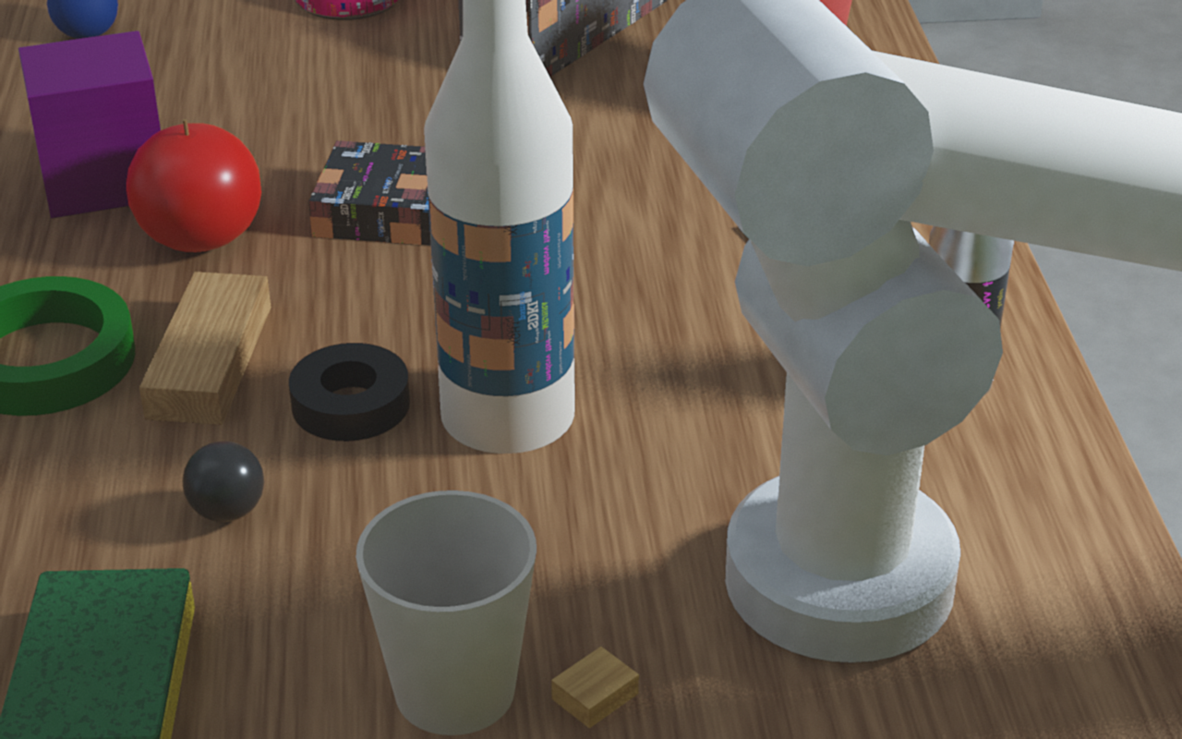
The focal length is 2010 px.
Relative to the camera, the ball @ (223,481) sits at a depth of 1.042 metres.
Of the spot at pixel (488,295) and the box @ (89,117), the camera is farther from the box @ (89,117).
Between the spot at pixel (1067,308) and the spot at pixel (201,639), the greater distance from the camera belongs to the spot at pixel (1067,308).
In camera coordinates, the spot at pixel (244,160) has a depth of 1.250 metres.
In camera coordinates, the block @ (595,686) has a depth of 0.955 metres.
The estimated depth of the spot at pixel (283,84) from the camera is 1.451 metres.
